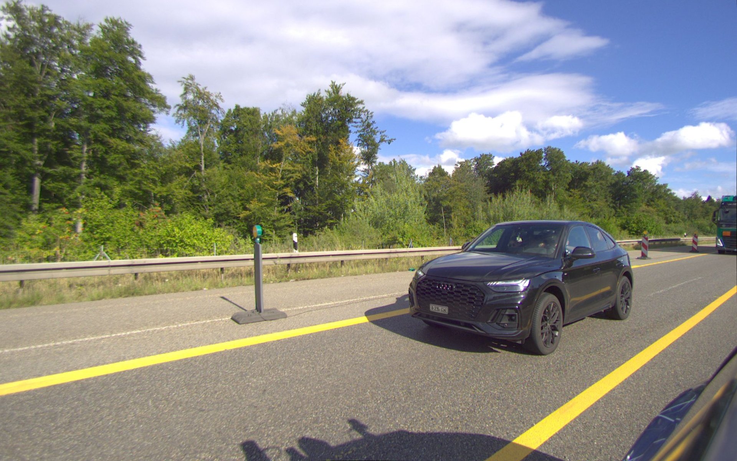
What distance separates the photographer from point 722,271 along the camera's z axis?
1355cm

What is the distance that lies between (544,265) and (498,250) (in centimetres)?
223

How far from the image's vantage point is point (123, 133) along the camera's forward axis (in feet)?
132

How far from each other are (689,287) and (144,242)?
1914cm

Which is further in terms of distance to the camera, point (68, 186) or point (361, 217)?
point (68, 186)

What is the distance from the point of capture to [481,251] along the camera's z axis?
6.40 metres

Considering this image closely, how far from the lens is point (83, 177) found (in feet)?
134

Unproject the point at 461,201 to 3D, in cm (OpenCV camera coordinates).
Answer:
(1950, -480, 7610)

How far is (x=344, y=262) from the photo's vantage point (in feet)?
41.5

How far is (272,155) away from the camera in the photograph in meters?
74.3

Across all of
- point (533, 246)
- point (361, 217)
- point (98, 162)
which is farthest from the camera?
point (98, 162)

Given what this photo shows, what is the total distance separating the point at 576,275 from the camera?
501 cm

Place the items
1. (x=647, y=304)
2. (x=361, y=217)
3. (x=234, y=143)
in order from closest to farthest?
(x=647, y=304)
(x=361, y=217)
(x=234, y=143)

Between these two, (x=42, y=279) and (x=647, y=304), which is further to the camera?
(x=42, y=279)

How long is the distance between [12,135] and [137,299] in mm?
46448

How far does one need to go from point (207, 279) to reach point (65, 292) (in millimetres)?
2930

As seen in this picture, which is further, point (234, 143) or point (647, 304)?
point (234, 143)

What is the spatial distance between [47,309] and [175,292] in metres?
2.42

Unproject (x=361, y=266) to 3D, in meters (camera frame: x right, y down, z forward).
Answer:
(-0.08, 1.34, 13.05)

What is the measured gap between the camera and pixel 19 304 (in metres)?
7.15

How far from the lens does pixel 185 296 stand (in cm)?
807

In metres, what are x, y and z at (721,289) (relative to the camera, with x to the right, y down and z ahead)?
(8.87, 1.51, 9.44)

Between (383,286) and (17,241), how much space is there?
17.0 metres
